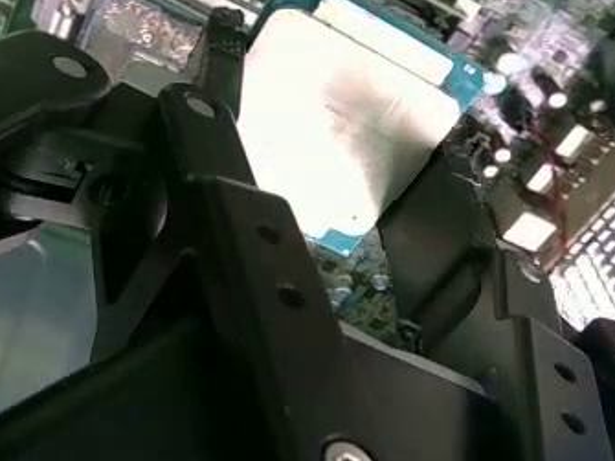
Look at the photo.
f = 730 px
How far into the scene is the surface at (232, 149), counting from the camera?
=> 10.2 cm.
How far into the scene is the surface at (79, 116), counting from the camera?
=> 9.8 cm.
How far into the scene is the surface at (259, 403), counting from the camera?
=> 6.6 cm.
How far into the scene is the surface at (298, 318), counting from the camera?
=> 7.7 cm.
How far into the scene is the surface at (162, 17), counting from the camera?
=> 25.0 cm.
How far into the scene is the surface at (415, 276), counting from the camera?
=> 14.0 cm.
